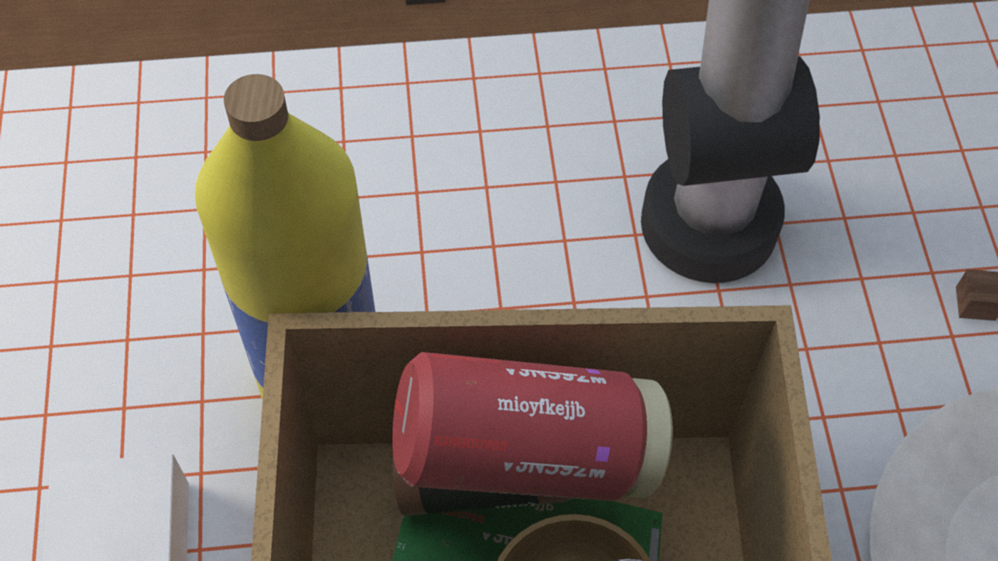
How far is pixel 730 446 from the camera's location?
879 millimetres

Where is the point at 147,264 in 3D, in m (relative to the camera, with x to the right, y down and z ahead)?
(-0.258, -0.012, 0.953)

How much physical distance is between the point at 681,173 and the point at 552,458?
0.25 m

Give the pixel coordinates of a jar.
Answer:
(530,428)

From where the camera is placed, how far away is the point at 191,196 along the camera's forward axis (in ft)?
3.23

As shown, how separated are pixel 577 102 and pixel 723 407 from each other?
0.31m

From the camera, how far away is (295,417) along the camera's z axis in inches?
30.32

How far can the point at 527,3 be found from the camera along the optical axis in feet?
6.78

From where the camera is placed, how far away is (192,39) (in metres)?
2.02

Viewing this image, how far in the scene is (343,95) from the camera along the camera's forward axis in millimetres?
1034

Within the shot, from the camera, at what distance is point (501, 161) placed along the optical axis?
1003mm

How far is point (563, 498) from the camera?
0.78 meters

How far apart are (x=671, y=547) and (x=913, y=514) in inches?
6.32

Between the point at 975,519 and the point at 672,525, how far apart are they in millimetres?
201

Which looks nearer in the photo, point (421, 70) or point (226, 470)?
point (226, 470)

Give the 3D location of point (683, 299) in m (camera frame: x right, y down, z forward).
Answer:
(0.134, 0.014, 0.943)

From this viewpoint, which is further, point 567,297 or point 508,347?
point 567,297

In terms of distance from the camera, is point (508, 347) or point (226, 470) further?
point (226, 470)
